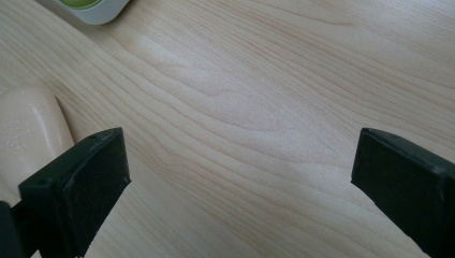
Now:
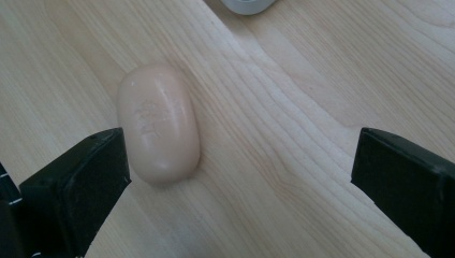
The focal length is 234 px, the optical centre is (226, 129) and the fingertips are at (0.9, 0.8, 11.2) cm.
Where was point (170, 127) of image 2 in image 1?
[37, 138]
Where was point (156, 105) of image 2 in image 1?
[20, 121]
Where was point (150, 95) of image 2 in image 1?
[15, 112]
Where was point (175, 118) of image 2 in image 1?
[43, 130]
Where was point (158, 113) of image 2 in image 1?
[23, 127]
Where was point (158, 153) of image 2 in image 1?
[24, 164]
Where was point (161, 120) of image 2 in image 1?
[27, 133]
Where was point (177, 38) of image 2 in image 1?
[50, 60]
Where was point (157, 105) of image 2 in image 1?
[22, 121]
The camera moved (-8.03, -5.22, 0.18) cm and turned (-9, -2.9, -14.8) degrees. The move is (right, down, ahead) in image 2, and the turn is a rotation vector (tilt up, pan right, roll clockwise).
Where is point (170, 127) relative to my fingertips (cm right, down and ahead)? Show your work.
Match in image 1: (37, 138)
Lens distortion: small
Corrected for the turn = (37, 138) rotated by (9, 2.9, 14.8) degrees = (60, 55)
Disparity in x = 60 - 170 = -110 px
Pixels from centre = 60 - 226 = -166 px
Depth = (focal length · move right - pixels from centre · move ahead) / disparity = (234 · (-8.03) - (-166) · 0.18) / (-110) = (-1879.02 - (-29.88)) / (-110) = -1849.14 / (-110) = 16.8 cm
Right of the camera = (x - centre x) · depth / focal length = (170 - 226) · 16.8 / 234 = -4.0 cm
Down from the camera = (y - centre y) · depth / focal length = (127 - 129) · 16.8 / 234 = -0.1 cm
From the fingertips = (right, down, depth) - fingertips = (-4.0, -0.1, 16.8) - (0.9, 0.8, 11.2) = (-4.9, -0.9, 5.6) cm
Between the fingers? no
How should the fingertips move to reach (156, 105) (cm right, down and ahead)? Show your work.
Match in image 1: (20, 121)
Lens distortion: small
Corrected for the turn = (20, 121) rotated by (9, 2.9, 14.8) degrees = (47, 34)
Disparity in x = 47 - 156 = -109 px
Pixels from centre = 47 - 226 = -179 px
Depth = (focal length · move right - pixels from centre · move ahead) / disparity = (234 · (-8.03) - (-179) · 0.18) / (-109) = (-1879.02 - (-32.22)) / (-109) = -1846.8 / (-109) = 16.9 cm
Right of the camera = (x - centre x) · depth / focal length = (156 - 226) · 16.9 / 234 = -5.1 cm
Down from the camera = (y - centre y) · depth / focal length = (105 - 129) · 16.9 / 234 = -1.7 cm
From the fingertips = (right, down, depth) - fingertips = (-5.1, -1.7, 16.9) - (0.9, 0.8, 11.2) = (-6.0, -2.5, 5.7) cm
Between the fingers? no
